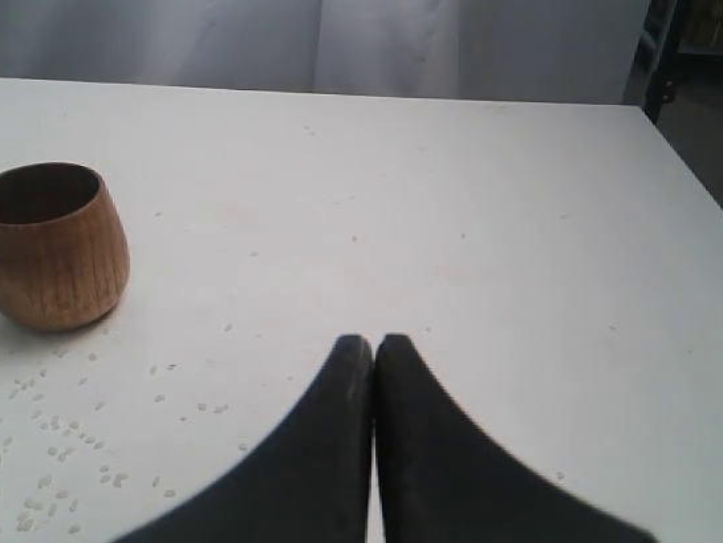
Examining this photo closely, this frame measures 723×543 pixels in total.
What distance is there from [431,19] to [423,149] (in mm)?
319

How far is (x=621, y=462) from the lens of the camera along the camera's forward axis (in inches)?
12.65

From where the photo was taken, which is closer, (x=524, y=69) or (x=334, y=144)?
(x=334, y=144)

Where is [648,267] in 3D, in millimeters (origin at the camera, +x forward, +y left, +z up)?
(448, -195, 3)

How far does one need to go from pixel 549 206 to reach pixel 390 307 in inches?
7.04

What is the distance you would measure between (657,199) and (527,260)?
0.15 meters

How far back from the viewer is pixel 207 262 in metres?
0.43

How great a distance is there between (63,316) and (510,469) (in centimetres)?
33.4

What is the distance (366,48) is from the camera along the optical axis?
0.84 meters

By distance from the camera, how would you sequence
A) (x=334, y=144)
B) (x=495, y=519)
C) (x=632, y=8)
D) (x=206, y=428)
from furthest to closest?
1. (x=632, y=8)
2. (x=334, y=144)
3. (x=206, y=428)
4. (x=495, y=519)

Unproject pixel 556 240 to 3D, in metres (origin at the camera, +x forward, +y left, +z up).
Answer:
(0.467, -0.139, 0.022)

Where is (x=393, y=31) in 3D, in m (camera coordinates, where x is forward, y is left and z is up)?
(0.819, -0.041, 0.306)

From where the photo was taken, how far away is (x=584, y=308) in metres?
0.41

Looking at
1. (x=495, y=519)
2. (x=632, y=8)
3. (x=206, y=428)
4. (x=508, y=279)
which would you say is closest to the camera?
(x=495, y=519)

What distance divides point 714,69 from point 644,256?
2.39 metres

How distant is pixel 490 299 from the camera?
413 millimetres

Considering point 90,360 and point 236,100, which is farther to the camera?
point 236,100

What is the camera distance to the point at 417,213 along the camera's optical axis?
1.600ft

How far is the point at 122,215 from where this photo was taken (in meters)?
0.47

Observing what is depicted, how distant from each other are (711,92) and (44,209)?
2.45 m

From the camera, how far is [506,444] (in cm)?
32.6

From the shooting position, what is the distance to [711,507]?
0.30 meters

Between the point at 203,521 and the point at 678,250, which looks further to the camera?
the point at 678,250
